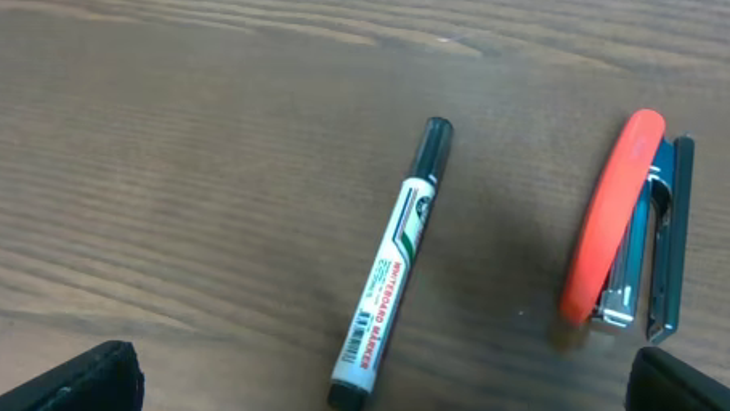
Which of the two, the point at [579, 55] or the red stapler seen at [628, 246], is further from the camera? The point at [579, 55] is further.
